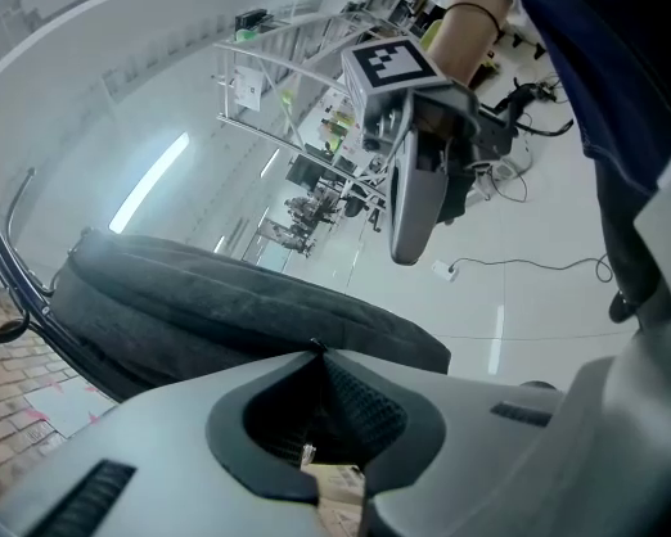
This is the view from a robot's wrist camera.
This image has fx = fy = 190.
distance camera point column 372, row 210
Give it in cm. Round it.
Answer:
Its depth is about 263 centimeters.
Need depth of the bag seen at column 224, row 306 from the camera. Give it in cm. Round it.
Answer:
About 10 centimeters.
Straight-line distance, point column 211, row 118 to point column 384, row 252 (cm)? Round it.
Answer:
Approximately 309 centimeters.
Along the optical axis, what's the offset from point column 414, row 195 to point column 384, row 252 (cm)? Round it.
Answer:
213 centimeters behind.
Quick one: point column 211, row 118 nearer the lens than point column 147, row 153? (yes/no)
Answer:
No.
